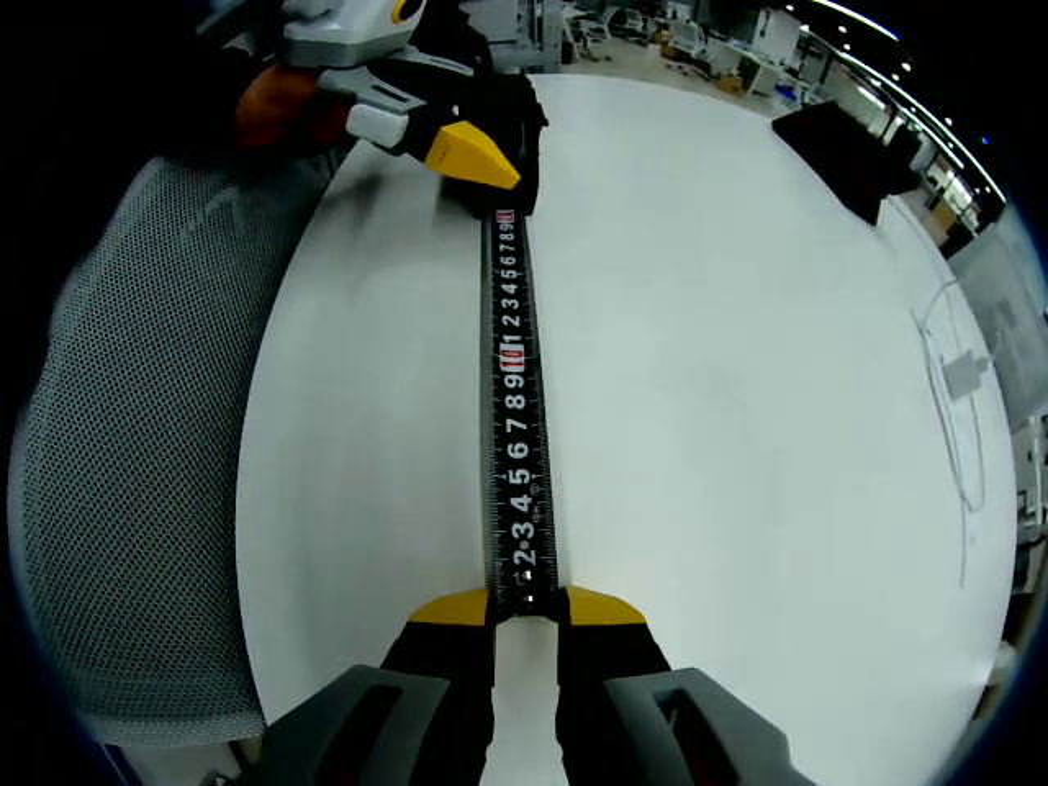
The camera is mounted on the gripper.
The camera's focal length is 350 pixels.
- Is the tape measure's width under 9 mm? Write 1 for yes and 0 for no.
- 0
